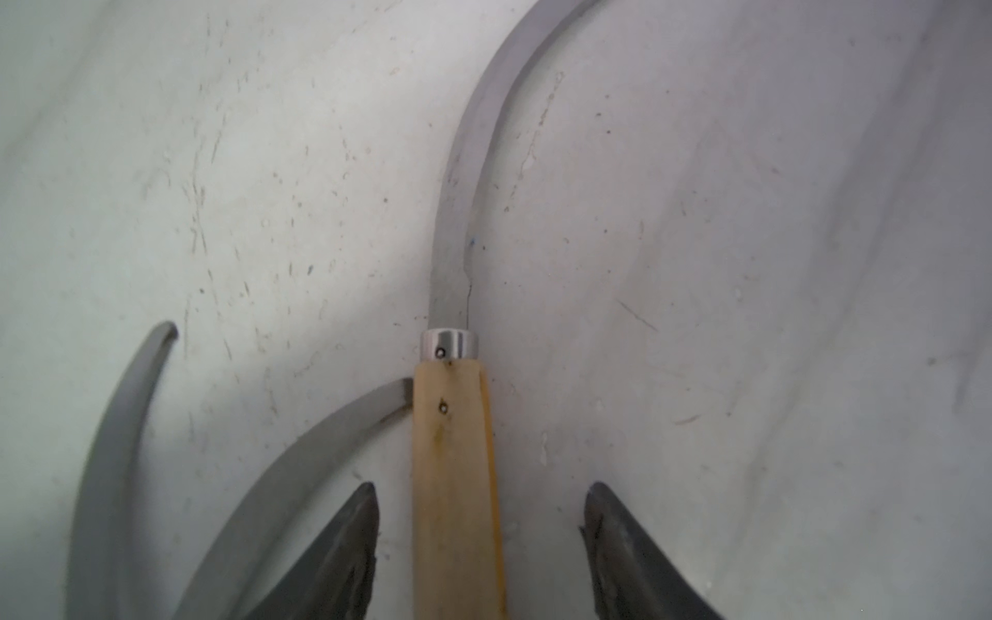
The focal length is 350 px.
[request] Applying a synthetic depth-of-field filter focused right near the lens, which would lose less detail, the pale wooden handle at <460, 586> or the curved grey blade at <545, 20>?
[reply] the pale wooden handle
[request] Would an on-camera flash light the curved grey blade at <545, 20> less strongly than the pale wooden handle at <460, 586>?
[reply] yes
